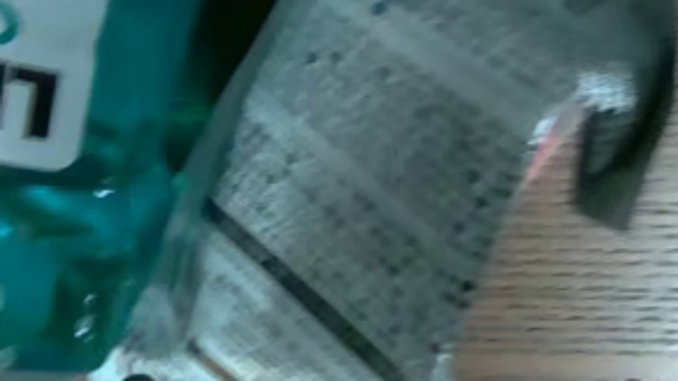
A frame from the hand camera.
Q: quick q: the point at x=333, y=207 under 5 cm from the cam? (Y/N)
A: N
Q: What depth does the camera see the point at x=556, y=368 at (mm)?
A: 139 mm
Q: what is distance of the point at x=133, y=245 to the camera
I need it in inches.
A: 4.2 in
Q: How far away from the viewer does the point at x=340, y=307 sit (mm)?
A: 101 mm
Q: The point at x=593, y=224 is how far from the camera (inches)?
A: 4.9 in
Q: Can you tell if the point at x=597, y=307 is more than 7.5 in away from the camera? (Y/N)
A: N
